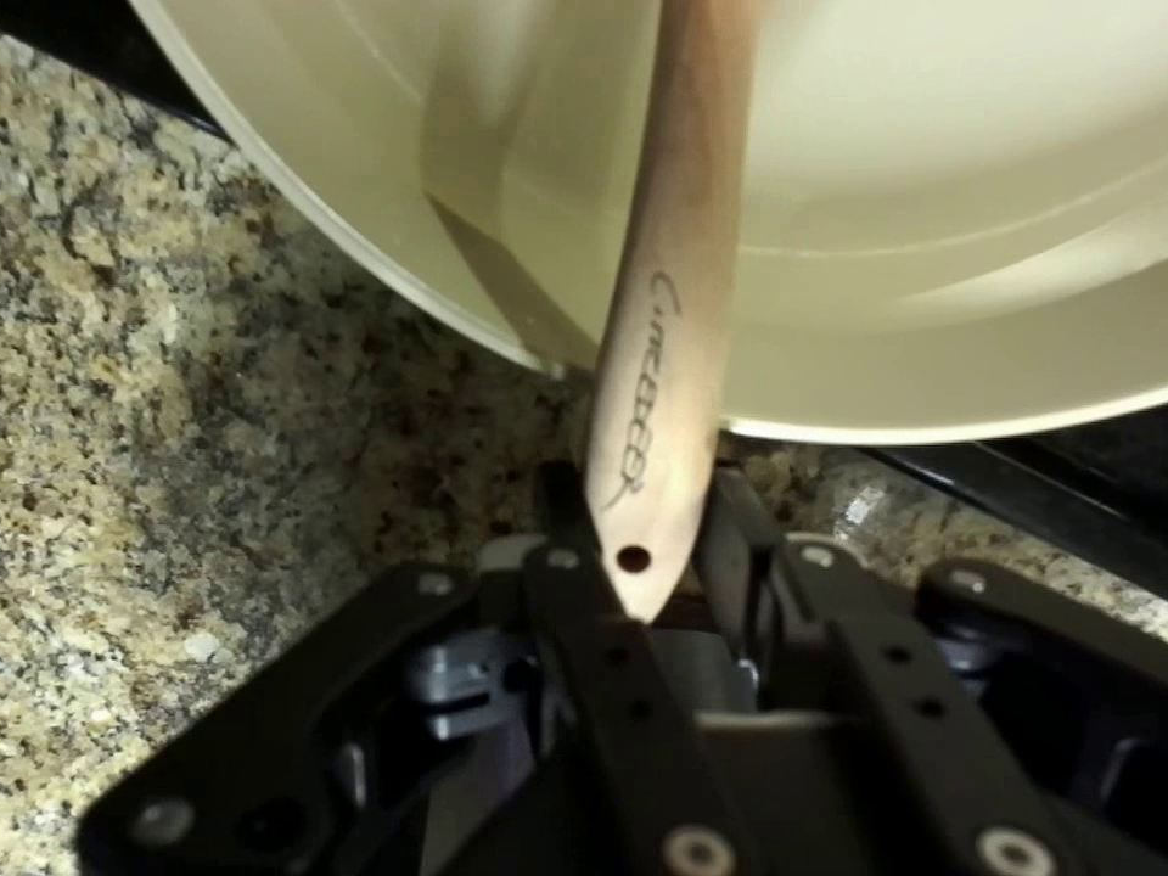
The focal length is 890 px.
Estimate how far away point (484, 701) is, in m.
0.122
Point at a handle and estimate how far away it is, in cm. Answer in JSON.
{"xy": [669, 312], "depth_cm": 14.5}
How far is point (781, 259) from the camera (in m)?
0.196
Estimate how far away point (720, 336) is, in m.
0.148
